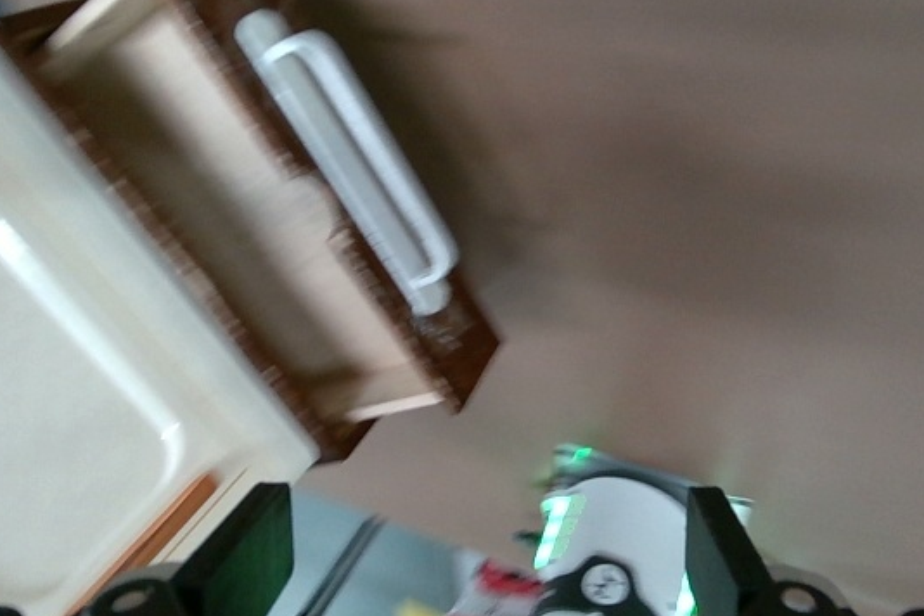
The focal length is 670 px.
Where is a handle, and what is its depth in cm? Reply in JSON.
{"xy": [305, 70], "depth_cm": 38.8}
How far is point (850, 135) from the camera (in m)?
0.448
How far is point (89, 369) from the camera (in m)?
0.385
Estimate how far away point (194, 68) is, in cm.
43.6
